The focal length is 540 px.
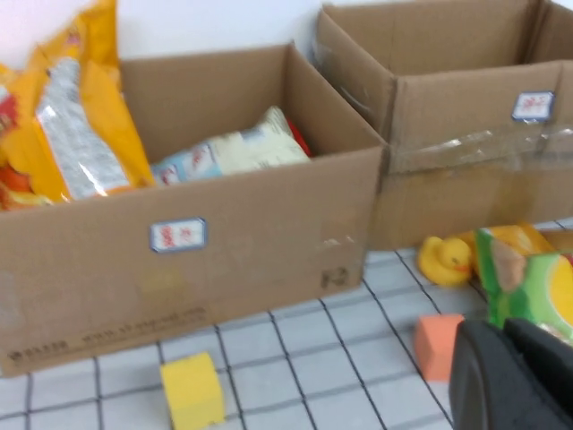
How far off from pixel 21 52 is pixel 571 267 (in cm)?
48.6

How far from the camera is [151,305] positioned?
412 mm

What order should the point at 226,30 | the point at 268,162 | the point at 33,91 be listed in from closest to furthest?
the point at 33,91
the point at 268,162
the point at 226,30

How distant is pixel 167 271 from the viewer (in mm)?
395

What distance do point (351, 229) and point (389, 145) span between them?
3.02 inches

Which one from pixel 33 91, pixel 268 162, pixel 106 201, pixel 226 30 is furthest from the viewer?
pixel 226 30

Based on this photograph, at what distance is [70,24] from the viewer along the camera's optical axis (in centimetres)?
42.9

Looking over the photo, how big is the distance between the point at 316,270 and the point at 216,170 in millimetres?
124

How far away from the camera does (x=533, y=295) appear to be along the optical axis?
0.397 m

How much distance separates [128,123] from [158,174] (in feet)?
0.252

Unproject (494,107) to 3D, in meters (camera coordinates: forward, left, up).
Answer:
(0.455, -0.177, 0.095)

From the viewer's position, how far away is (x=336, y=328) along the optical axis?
46.3cm

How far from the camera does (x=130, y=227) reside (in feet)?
1.174

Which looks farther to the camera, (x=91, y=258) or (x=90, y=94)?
(x=90, y=94)

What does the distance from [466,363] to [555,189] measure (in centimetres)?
52.7

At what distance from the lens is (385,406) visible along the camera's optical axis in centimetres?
40.8

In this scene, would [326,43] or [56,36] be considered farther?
[326,43]

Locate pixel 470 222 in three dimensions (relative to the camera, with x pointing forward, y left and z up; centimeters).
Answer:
(55.3, -19.1, -0.1)

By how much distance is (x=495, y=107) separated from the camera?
0.455 metres

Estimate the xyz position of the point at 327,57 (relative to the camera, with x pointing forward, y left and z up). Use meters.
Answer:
(0.534, -0.043, 0.162)

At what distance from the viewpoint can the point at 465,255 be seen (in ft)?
1.601

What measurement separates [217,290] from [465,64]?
40.2 cm
